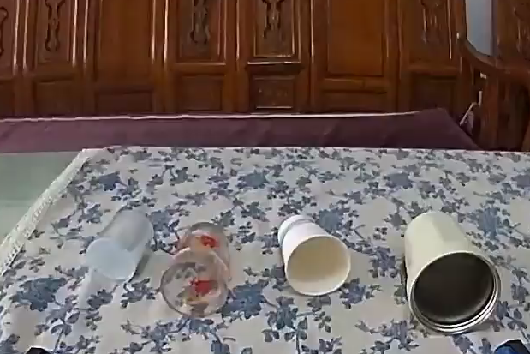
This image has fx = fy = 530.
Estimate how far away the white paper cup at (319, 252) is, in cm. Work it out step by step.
Actual size ≈ 6.9 cm
Opposite edges: (282, 261), (346, 247)
Size in pixels = √((346 - 282)² + (261 - 247)²) = 66 px
Depth = focal length × actual size / size in pixels = 530 × 6.9 / 66 = 55.4 cm
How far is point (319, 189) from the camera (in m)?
0.793
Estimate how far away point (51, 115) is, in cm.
157.9
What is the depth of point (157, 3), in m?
1.510
